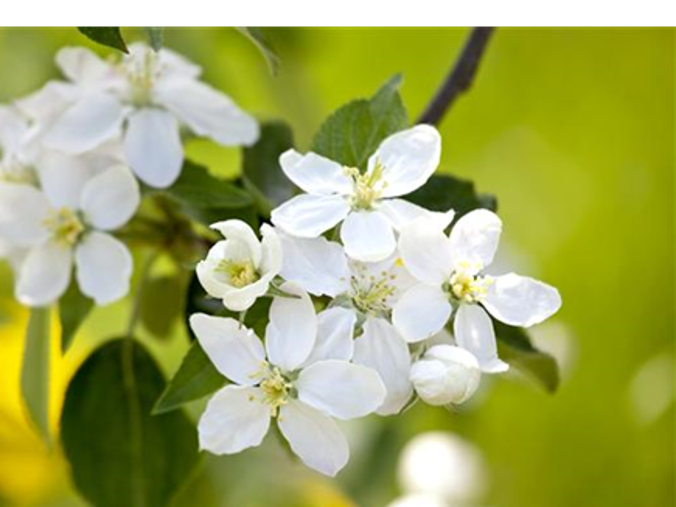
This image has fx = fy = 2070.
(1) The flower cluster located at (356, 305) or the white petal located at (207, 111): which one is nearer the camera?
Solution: Of the flower cluster located at (356, 305) and the white petal located at (207, 111), the lower depth value goes to the flower cluster.
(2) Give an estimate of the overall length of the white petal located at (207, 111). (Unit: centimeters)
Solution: The object referred to as the white petal located at (207, 111) is roughly 2.6 cm long.
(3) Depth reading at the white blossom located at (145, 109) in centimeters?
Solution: The distance between the lens and the white blossom located at (145, 109) is 45.7 cm.
